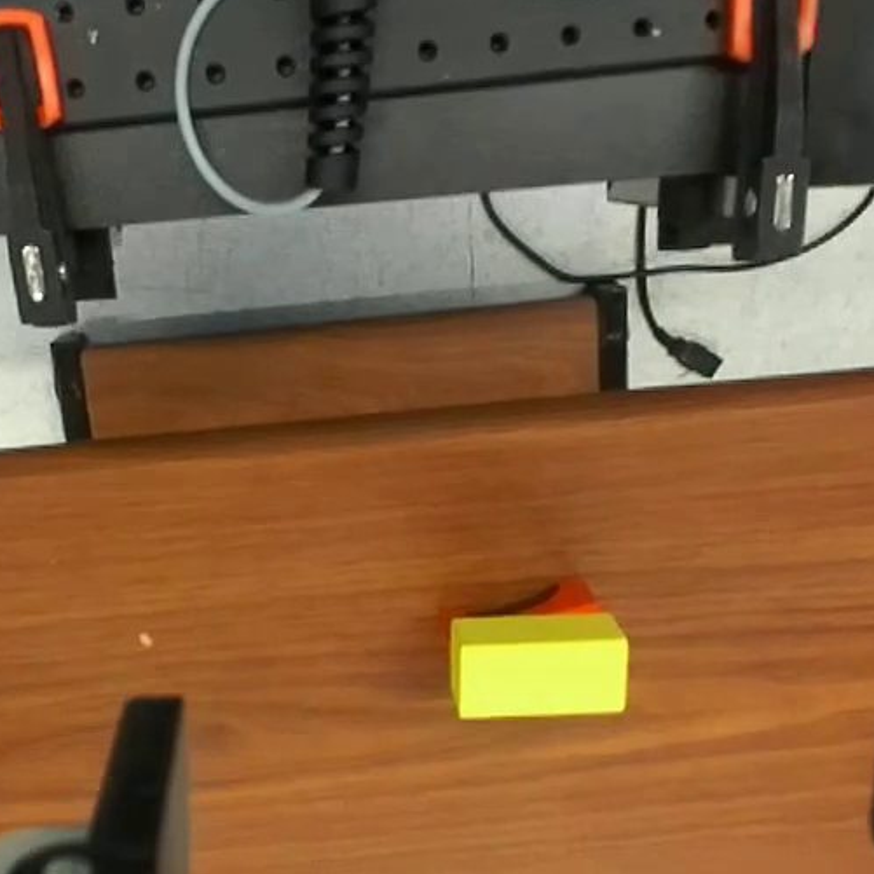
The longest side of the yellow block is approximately 6.4 cm.
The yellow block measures 3.7 cm across.
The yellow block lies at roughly 46.3 cm from the camera.
